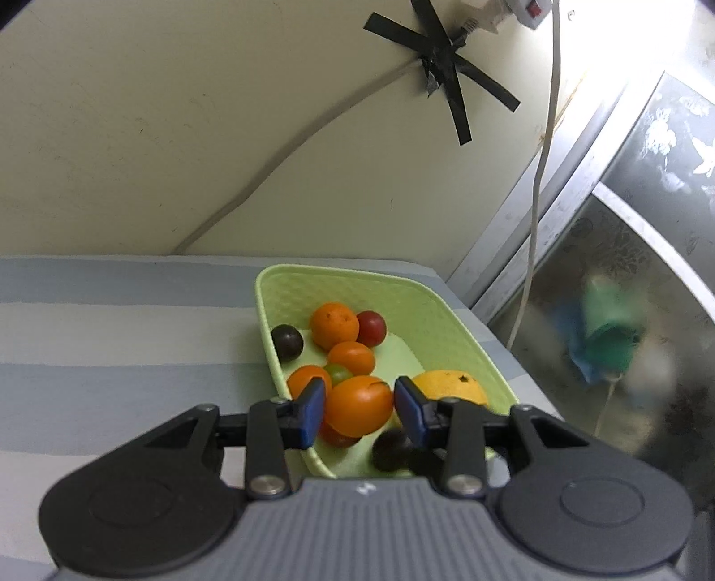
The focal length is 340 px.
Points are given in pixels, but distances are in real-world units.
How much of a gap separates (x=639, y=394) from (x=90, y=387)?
25.36 inches

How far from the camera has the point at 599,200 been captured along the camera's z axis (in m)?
0.40

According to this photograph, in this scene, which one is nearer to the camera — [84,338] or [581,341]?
[84,338]

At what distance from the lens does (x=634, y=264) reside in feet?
1.19

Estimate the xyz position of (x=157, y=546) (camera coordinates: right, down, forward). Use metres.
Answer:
(-0.034, 0.042, 0.036)

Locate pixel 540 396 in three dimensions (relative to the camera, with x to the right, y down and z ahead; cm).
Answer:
(22.2, 12.6, 34.6)

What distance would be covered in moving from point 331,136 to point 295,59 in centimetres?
8.6

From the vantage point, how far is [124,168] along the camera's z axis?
210mm

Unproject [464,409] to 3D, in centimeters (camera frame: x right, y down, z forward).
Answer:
(3.5, 3.8, 9.9)

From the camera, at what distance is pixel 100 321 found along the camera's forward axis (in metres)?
0.19

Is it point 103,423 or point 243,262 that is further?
point 243,262

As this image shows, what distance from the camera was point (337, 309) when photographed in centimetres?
25.4

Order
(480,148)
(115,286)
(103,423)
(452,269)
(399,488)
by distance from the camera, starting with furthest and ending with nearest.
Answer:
(452,269)
(480,148)
(115,286)
(103,423)
(399,488)

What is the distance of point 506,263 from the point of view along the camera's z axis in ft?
1.72

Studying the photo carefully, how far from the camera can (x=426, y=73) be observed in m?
0.27

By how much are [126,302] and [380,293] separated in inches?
8.56

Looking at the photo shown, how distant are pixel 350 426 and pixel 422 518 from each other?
9.4cm

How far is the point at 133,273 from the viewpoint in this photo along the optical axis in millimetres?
241

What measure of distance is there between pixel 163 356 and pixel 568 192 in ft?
1.82

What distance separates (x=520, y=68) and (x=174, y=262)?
0.44 m

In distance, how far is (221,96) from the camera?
21.5cm

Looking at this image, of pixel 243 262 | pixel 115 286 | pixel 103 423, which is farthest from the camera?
pixel 243 262

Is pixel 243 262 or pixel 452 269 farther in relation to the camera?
pixel 452 269
